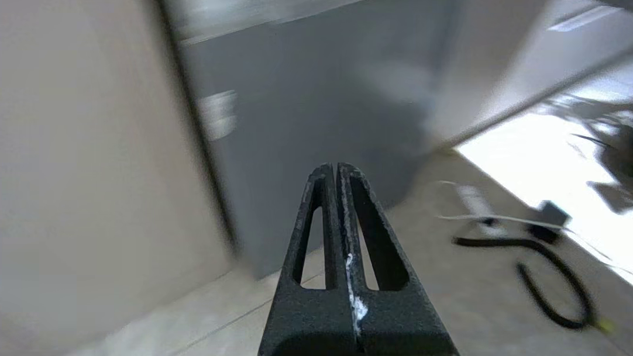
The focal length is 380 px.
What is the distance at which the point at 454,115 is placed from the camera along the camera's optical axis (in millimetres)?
1325

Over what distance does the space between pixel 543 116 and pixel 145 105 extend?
5.262ft

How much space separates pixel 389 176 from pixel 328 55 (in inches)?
20.84

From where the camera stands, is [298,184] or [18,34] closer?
[18,34]

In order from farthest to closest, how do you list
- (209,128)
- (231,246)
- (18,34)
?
(231,246)
(209,128)
(18,34)

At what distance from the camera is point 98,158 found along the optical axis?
0.680 metres

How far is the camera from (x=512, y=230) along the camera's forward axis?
1252mm

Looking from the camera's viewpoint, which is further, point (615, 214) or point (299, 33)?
point (615, 214)

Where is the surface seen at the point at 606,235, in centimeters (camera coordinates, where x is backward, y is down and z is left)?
(-123.0, 18.2, -91.2)

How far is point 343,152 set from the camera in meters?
0.950

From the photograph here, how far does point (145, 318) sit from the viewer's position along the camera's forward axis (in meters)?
1.049

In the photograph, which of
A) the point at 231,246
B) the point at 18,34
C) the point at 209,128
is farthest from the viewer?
the point at 231,246

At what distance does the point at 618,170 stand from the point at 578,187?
0.188 metres

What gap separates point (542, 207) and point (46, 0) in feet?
4.656

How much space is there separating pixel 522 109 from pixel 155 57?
1522 mm

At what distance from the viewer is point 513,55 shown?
51.46 inches

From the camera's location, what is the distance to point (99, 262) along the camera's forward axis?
2.733 ft

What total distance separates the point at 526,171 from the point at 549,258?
376 millimetres

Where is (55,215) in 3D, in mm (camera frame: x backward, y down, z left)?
(-699, 71, 497)

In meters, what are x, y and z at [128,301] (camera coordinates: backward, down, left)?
(-0.970, 0.324, 0.494)

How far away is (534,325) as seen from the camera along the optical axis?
1.035 m

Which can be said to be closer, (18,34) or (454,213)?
(18,34)

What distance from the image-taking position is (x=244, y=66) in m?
0.644
